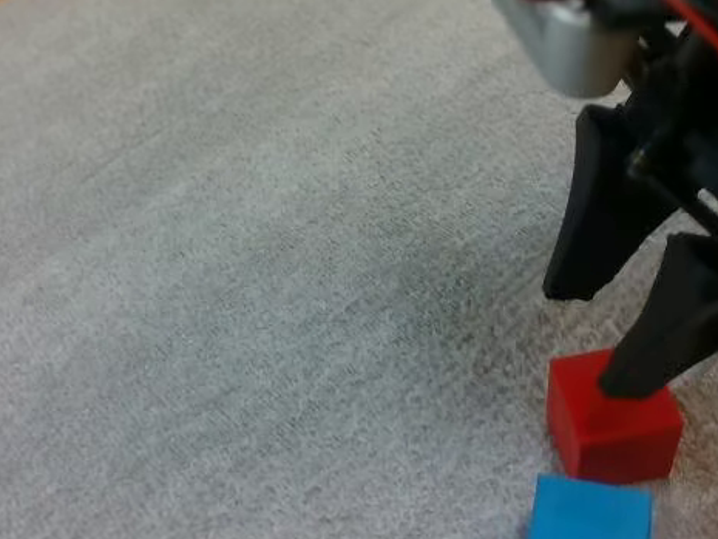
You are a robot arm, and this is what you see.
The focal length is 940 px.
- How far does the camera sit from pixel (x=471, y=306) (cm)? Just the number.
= 42.9
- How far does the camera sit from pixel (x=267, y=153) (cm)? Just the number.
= 52.1
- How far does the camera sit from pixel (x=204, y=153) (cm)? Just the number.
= 52.1
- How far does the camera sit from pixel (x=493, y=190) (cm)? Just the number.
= 47.5
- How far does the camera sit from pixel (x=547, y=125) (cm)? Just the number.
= 49.6
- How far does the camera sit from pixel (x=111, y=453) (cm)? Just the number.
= 39.3
